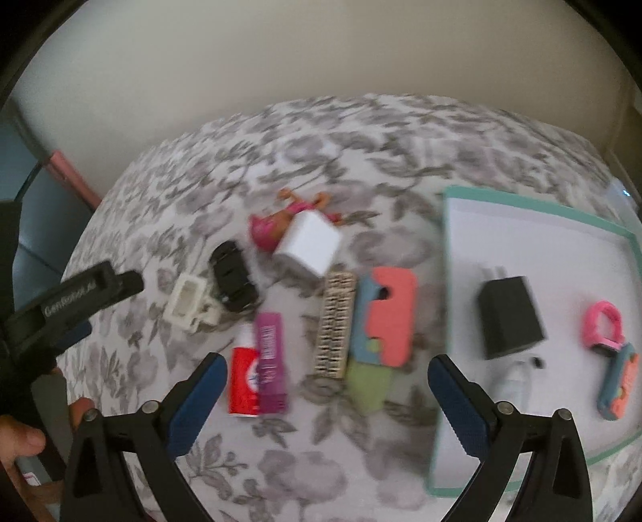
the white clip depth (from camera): 0.193 meters
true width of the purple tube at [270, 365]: 0.020 meters
